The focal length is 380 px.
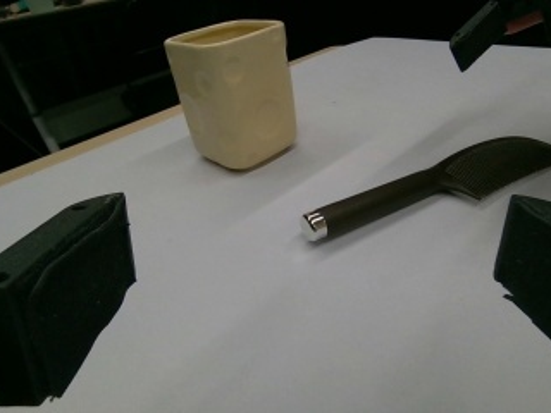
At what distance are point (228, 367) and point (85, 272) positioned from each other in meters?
0.128

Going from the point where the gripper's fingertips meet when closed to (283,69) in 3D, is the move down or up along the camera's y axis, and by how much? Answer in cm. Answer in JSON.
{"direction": "up", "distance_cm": 11.6}

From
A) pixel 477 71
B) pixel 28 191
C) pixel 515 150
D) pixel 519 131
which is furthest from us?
pixel 477 71

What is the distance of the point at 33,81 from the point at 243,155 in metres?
1.482

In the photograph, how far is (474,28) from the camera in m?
0.242

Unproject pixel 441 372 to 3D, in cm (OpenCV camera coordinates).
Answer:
(7.4, 7.4, 16.3)

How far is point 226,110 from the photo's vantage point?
0.985ft

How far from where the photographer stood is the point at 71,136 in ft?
5.210

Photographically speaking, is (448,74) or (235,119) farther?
(448,74)

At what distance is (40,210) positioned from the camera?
334mm

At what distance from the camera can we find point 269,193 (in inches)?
11.95

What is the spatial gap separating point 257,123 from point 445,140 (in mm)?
172

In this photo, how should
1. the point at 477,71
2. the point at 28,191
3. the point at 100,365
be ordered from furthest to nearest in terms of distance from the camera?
the point at 477,71 → the point at 28,191 → the point at 100,365

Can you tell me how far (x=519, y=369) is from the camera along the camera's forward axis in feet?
0.521

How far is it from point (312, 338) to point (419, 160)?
193 millimetres

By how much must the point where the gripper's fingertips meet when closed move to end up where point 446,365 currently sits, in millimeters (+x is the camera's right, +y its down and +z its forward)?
(64, 70, 54)

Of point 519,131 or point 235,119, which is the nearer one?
point 235,119

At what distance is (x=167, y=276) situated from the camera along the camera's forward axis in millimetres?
241

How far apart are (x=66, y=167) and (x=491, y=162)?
0.404 m

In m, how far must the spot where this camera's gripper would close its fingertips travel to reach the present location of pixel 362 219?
0.139

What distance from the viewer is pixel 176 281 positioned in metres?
0.236

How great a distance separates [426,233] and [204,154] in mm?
212

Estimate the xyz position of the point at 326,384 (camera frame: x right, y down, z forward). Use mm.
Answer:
(23, 80, 167)

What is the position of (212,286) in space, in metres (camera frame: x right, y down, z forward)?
(-0.038, 0.049, 0.228)

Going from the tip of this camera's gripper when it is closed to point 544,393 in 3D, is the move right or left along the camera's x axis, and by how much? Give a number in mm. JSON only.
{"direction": "right", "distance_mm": 98}

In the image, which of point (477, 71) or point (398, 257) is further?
point (477, 71)

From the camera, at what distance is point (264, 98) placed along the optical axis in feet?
1.017
